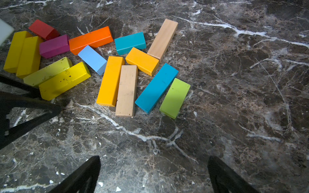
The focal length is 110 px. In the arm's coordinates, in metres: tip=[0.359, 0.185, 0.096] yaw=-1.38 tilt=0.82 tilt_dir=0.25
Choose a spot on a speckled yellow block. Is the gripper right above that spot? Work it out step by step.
Speckled yellow block: at (65, 80)
Spot straight below the gripper: (156, 152)
Error right in the image ≈ -0.172 m
Error up in the image ≈ 0.117 m
Image right, in the arm's axes = (cos(yaw), sin(yaw)) = (cos(-1.38), sin(-1.38)) = (0.190, -0.982)
Image up, in the arm's axes = (-sin(yaw), cos(yaw)) = (0.982, 0.190)
Move = error right × image right + error up × image up = -0.172 × (0.190, -0.982) + 0.117 × (0.982, 0.190) = (0.082, 0.191) m
Goal = tip + move = (0.359, 0.185) + (0.082, 0.191) = (0.441, 0.376) m
Length of the move = √(0.082² + 0.191²) = 0.208 m
Lined up (within 0.02 m)? 0.208 ≥ 0.02, so no
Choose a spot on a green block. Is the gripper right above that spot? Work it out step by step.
Green block: at (174, 97)
Spot straight below the gripper: (156, 152)
Error right in the image ≈ 0.032 m
Error up in the image ≈ 0.079 m
Image right, in the arm's axes = (cos(yaw), sin(yaw)) = (cos(-1.38), sin(-1.38)) = (0.190, -0.982)
Image up, in the arm's axes = (-sin(yaw), cos(yaw)) = (0.982, 0.190)
Move = error right × image right + error up × image up = 0.032 × (0.190, -0.982) + 0.079 × (0.982, 0.190) = (0.084, -0.016) m
Goal = tip + move = (0.359, 0.185) + (0.084, -0.016) = (0.443, 0.169) m
Length of the move = √(0.084² + (-0.016)²) = 0.086 m
Lined up (within 0.02 m)? 0.086 ≥ 0.02, so no
